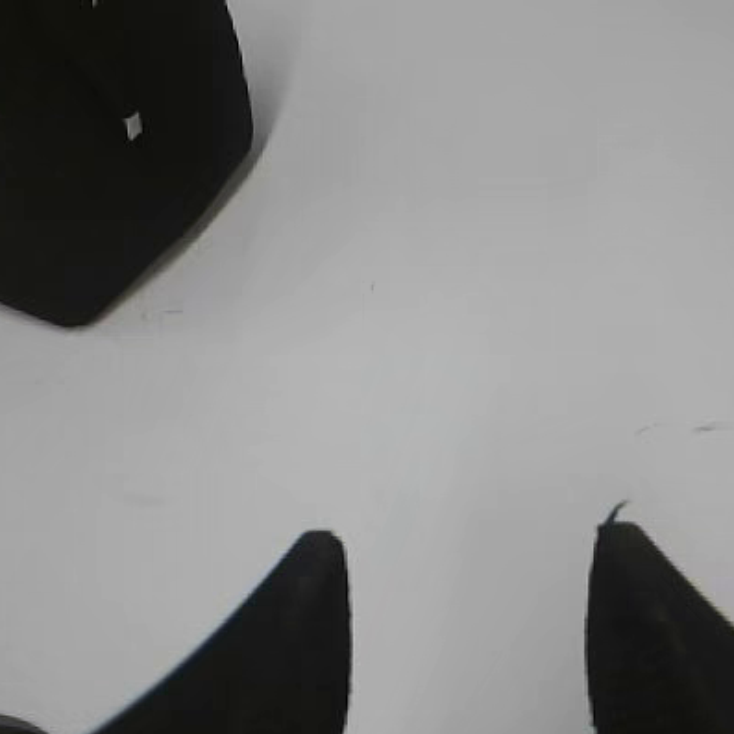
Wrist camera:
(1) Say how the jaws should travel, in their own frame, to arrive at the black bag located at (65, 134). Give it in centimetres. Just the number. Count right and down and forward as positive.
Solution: -16, -2, 28
